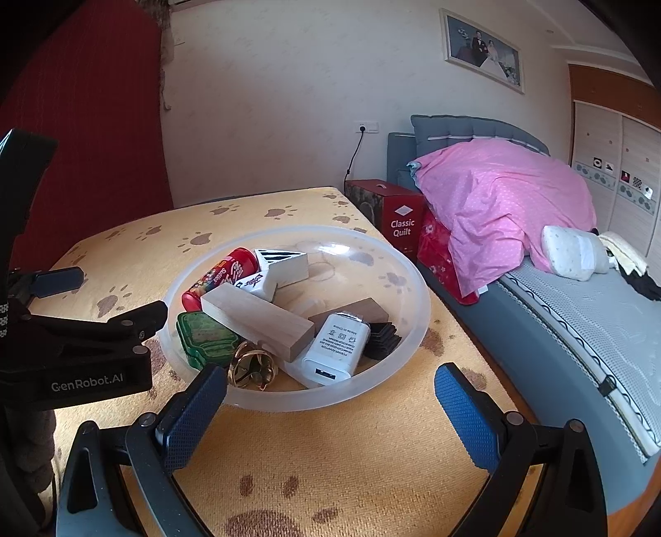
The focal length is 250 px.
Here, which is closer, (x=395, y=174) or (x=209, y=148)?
(x=209, y=148)

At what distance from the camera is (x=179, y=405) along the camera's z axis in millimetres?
70

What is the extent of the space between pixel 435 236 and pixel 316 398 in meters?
1.365

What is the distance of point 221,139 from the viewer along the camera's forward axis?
51.66 inches

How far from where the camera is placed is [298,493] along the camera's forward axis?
104 millimetres

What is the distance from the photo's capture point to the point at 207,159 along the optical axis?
1357 mm

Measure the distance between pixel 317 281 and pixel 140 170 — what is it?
1.325m

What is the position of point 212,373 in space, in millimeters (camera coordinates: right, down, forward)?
(-48, 33, 91)

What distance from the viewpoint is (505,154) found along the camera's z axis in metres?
1.038

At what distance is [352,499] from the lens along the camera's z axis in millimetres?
101

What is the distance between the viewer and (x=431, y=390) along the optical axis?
15.6 cm

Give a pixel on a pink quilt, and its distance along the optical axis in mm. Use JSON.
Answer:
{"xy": [496, 198], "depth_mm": 857}

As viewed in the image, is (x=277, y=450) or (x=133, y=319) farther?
(x=277, y=450)

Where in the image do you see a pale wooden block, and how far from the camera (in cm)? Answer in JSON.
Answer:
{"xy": [258, 320], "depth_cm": 16.8}

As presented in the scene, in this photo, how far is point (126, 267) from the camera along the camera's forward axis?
11.75 inches

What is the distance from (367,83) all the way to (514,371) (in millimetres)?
1885

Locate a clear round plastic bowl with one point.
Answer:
(409, 330)

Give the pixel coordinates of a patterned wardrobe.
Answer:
(612,182)

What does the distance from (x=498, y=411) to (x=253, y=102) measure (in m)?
1.789

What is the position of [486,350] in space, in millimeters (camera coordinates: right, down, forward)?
(713, 270, 1002)

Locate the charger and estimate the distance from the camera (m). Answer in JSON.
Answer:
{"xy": [336, 348], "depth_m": 0.145}

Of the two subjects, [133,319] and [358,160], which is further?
[358,160]

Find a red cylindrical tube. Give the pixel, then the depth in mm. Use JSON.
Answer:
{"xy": [216, 277], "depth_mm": 214}
